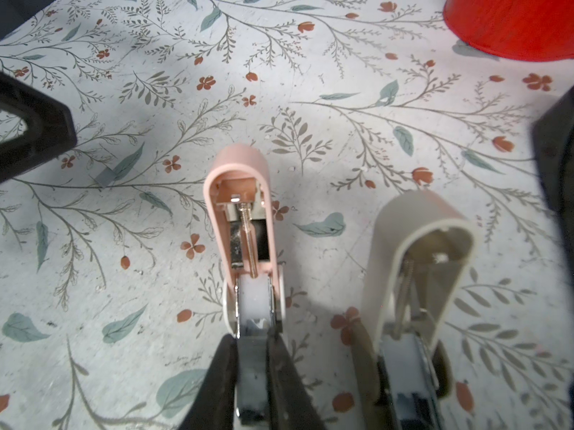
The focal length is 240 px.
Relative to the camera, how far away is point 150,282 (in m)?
0.129

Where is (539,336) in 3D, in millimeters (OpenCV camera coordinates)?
(108, 49, 124)

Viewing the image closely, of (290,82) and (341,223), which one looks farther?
(290,82)

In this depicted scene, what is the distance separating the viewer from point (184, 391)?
110 mm

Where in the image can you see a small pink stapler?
(237,208)

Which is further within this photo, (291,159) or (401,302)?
(291,159)

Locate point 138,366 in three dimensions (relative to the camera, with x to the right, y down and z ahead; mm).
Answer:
(-75, 71, 113)

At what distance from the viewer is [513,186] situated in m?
0.154

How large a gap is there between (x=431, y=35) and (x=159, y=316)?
0.276m

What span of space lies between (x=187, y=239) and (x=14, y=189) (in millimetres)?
149

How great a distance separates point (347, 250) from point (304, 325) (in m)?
0.043

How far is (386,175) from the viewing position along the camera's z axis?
0.517 ft

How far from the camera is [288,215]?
0.482 feet

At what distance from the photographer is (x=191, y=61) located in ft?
0.681

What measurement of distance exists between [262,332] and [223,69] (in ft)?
0.651

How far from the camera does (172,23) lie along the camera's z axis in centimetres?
23.3

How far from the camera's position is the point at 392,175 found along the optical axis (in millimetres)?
158

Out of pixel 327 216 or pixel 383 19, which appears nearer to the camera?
pixel 327 216
